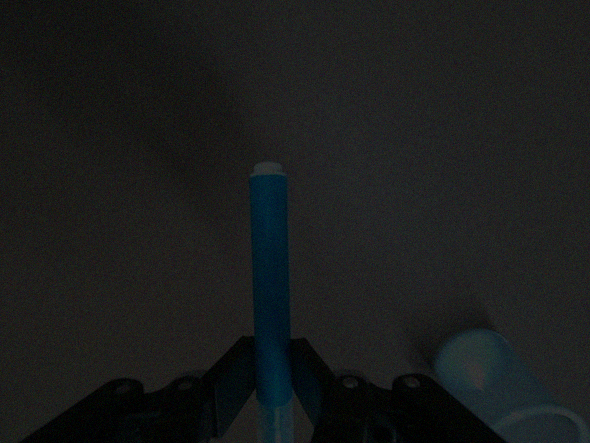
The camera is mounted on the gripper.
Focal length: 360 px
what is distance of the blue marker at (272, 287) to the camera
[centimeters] The image puts the blue marker at (272, 287) at a depth of 14.2 cm.
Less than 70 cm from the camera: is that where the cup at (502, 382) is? Yes.
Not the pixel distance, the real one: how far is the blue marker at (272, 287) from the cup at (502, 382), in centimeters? A straight line from the blue marker at (272, 287) to the cup at (502, 382) would be 27.0 cm long.
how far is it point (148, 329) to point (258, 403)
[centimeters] Going straight from point (148, 329) to point (258, 403) covers 21.9 cm.
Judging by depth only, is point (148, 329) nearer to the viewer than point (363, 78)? No.
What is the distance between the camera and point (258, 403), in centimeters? The camera sees point (258, 403) at a depth of 14.7 cm.
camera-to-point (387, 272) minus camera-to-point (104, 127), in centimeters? Along the optical axis, point (387, 272) is offset behind point (104, 127) by 6.1 cm.
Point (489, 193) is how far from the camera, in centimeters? From where the picture was taken, point (489, 193) is about 29.9 cm away.
